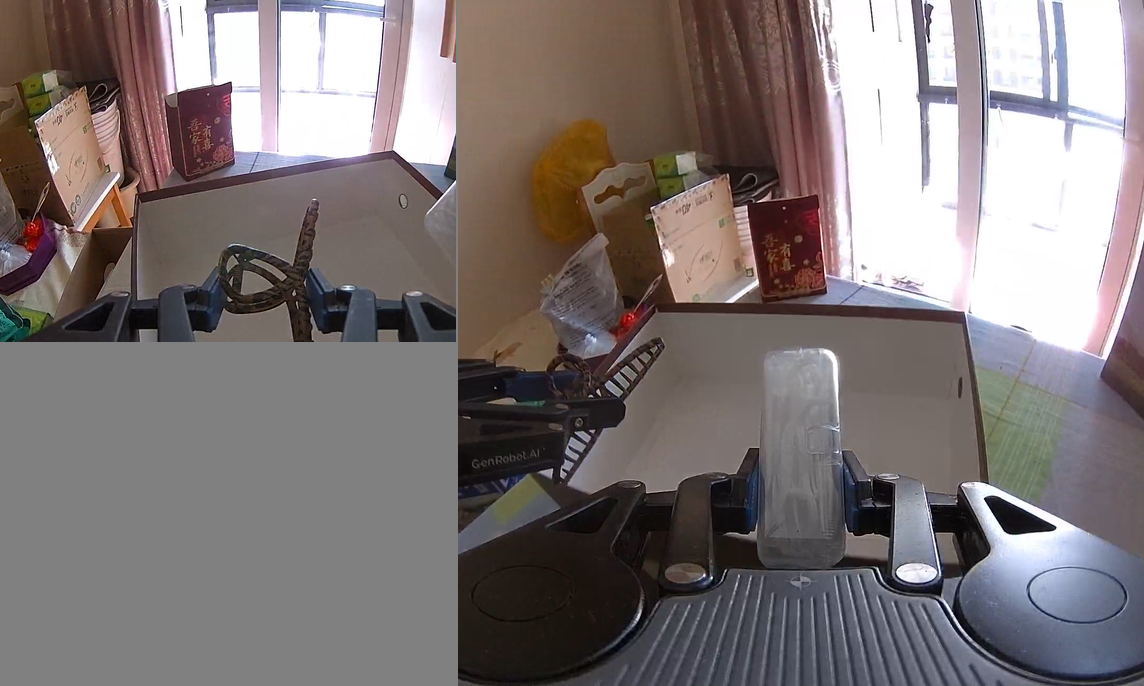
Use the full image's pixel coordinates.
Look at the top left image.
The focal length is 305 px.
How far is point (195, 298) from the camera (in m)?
0.10
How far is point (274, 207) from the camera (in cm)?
39.2
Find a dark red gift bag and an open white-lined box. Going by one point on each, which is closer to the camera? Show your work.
Dark red gift bag: at (203, 130), depth ≈ 50.2 cm
Open white-lined box: at (356, 193), depth ≈ 42.4 cm
Compare the depths: 42.4 < 50.2
Closer: open white-lined box
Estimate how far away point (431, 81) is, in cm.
101.7
